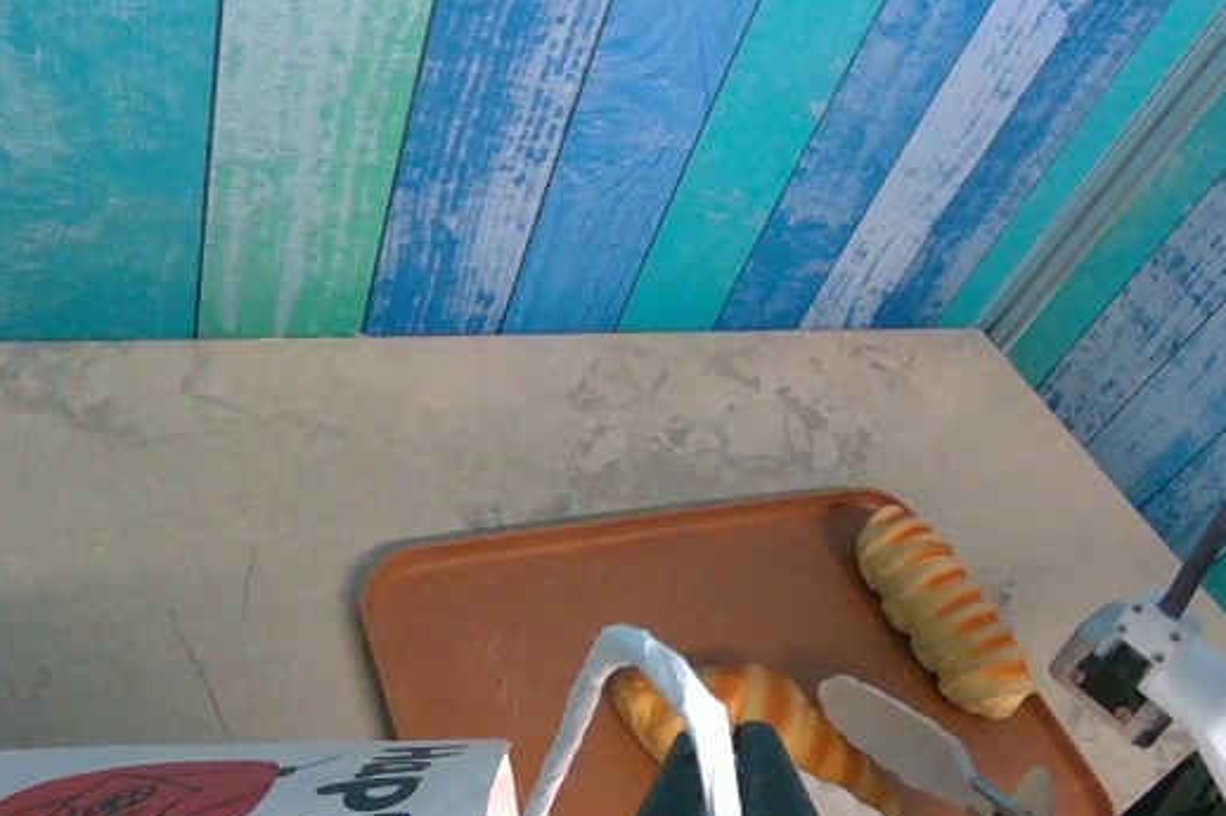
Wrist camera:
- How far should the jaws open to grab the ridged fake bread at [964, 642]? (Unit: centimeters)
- 5.3 centimeters
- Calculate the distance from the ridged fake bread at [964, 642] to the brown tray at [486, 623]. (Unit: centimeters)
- 27.5 centimeters
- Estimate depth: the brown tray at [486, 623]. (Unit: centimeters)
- 45.5 centimeters
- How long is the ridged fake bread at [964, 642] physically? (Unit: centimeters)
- 14.3 centimeters
